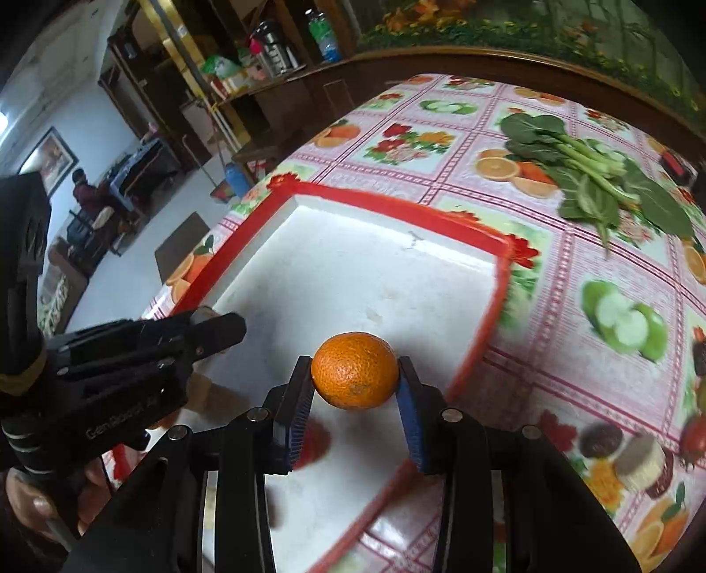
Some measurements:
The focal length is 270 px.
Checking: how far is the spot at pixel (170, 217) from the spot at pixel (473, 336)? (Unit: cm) About 300.6 centimeters
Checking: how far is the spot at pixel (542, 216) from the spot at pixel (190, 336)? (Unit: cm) About 24.8 centimeters
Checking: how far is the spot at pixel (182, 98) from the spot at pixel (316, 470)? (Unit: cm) About 532.6 centimeters
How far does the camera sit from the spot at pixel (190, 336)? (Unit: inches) About 4.5 inches
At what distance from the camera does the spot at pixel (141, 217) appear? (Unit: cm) About 251.8 centimeters
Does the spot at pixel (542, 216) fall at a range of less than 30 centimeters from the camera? Yes
